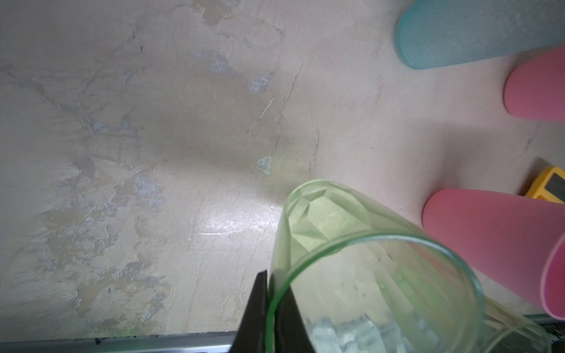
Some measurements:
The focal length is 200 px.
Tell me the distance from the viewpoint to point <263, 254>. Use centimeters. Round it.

21 centimeters.

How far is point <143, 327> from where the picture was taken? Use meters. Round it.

0.20 meters.

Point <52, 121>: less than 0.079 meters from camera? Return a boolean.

False

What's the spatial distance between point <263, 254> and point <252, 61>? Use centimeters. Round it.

18 centimeters.

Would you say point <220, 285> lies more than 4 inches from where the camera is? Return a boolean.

True

